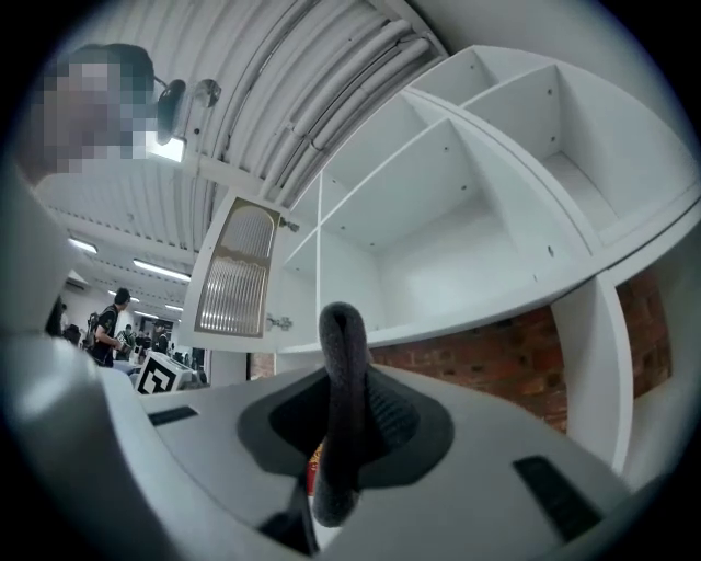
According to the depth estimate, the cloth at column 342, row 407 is 93 millimetres from the camera.
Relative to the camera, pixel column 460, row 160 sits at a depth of 278 millimetres.
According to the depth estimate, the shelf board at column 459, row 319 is 149 millimetres from the camera.
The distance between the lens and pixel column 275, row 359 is 489 millimetres.
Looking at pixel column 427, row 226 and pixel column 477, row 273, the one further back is pixel column 427, row 226.
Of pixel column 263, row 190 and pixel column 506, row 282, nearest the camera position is pixel column 506, row 282.
